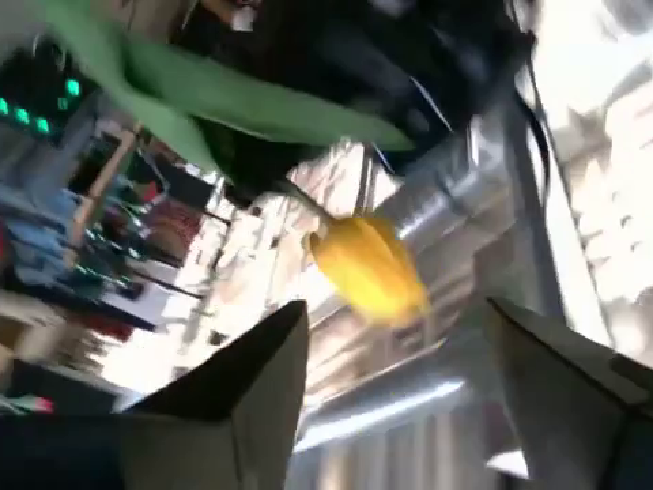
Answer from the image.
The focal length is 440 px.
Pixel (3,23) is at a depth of 272.0 cm.
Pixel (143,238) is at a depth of 385.5 cm.
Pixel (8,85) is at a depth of 294.6 cm.
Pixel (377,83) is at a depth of 18.5 cm.
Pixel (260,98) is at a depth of 14.3 cm.
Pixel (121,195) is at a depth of 365.9 cm.
